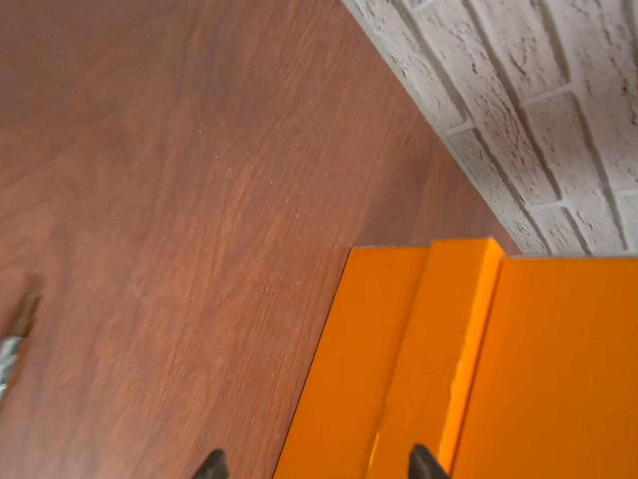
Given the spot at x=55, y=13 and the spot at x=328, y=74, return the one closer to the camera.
Going with the spot at x=55, y=13.
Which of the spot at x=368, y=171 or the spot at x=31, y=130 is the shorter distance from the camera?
The spot at x=31, y=130, it seems.
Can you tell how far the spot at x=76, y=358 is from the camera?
Maybe 17.1 centimetres.
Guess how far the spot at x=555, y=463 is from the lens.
13.7 centimetres or so.
